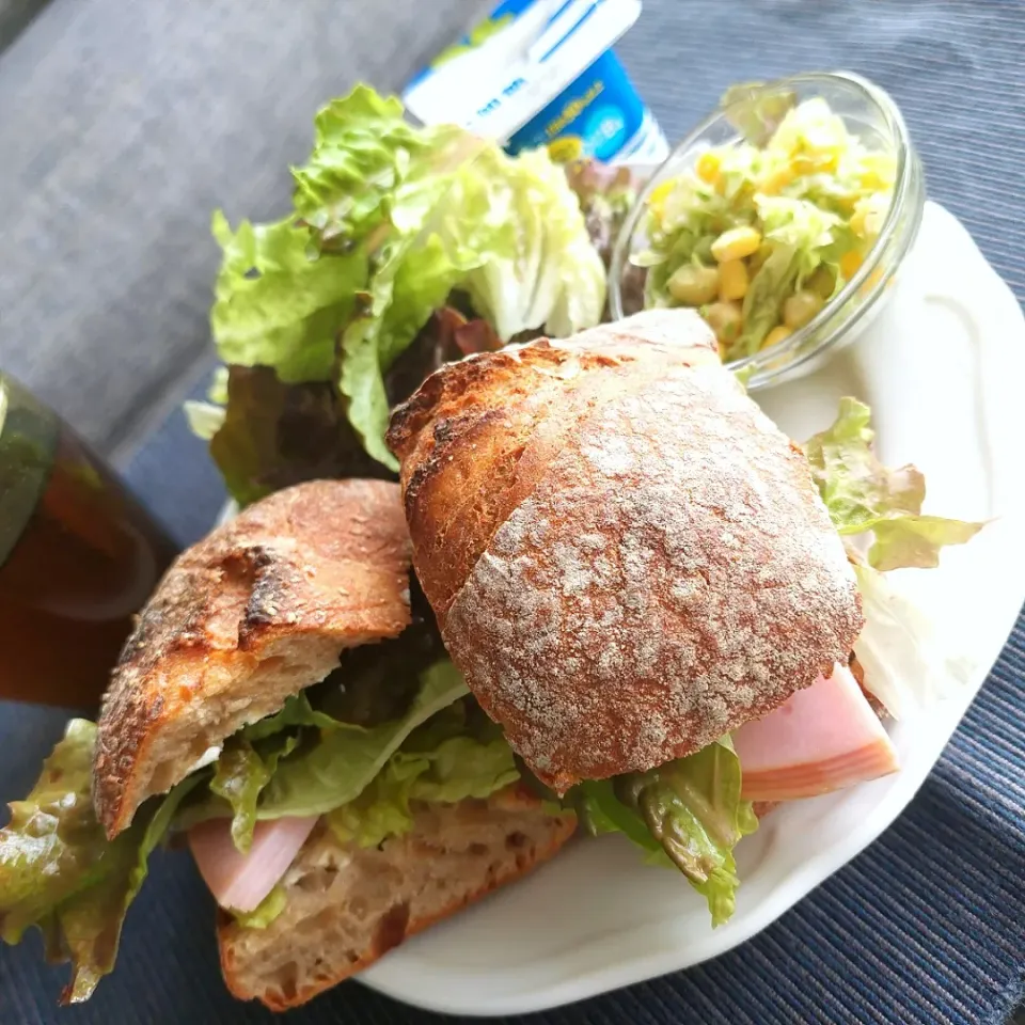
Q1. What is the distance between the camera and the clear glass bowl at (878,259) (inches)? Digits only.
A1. 14.2

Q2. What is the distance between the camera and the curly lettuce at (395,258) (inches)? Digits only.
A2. 15.4

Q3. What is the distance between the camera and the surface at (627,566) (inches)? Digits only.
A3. 11.7

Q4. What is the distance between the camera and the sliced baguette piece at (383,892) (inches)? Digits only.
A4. 13.9

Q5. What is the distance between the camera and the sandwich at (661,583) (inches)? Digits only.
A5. 11.7

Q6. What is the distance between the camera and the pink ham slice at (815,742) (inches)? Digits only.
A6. 12.5

